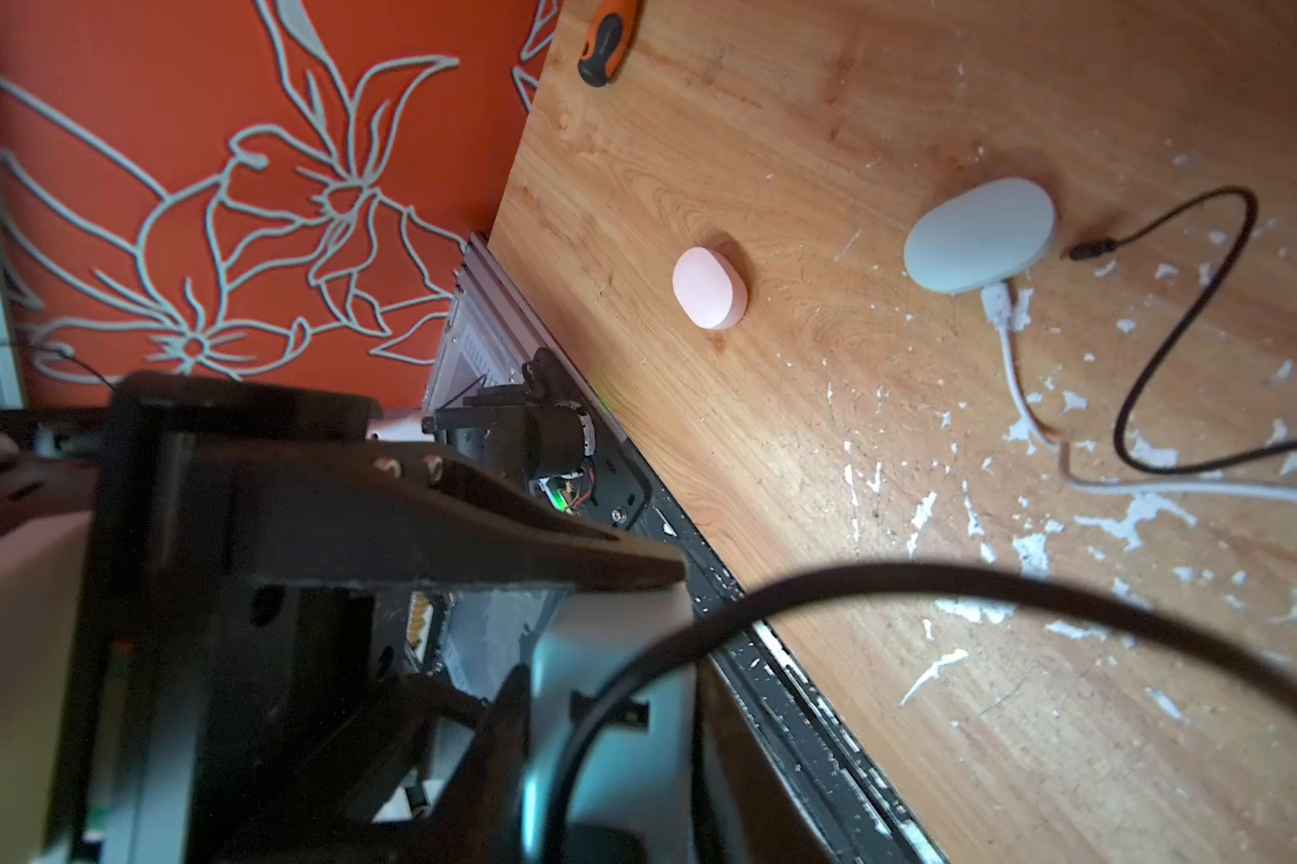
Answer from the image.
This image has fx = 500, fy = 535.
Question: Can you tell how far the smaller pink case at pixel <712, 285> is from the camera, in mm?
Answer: 348

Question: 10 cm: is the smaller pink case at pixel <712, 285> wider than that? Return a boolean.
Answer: false

